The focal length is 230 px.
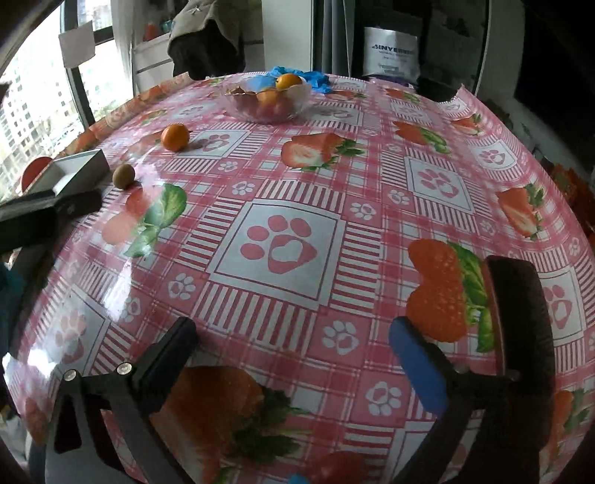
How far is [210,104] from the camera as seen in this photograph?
33.4 cm

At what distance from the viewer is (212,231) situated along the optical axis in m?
0.151

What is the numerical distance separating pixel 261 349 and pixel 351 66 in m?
1.299

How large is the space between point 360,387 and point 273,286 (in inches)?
2.79

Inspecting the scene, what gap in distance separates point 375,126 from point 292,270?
0.244 meters

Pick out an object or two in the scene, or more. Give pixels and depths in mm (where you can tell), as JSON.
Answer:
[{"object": "brown fruit", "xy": [123, 176], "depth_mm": 181}, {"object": "tray", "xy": [70, 163]}, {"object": "bowl", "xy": [297, 100], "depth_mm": 233}]

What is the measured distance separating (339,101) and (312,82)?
0.115m

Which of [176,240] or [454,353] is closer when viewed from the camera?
[454,353]

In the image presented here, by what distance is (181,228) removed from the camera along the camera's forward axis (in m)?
0.153

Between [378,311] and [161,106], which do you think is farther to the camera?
[161,106]

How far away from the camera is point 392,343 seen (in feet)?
0.334

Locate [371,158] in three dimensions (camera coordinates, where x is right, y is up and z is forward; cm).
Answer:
(7.9, 9.7, 20.4)

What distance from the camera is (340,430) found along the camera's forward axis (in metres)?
0.081

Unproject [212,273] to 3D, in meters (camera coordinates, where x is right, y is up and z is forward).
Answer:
(-0.048, -0.011, 0.131)

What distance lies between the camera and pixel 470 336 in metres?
0.102

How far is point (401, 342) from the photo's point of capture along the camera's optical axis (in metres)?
0.092

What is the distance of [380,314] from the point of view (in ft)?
0.378

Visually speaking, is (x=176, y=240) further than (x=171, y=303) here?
Yes
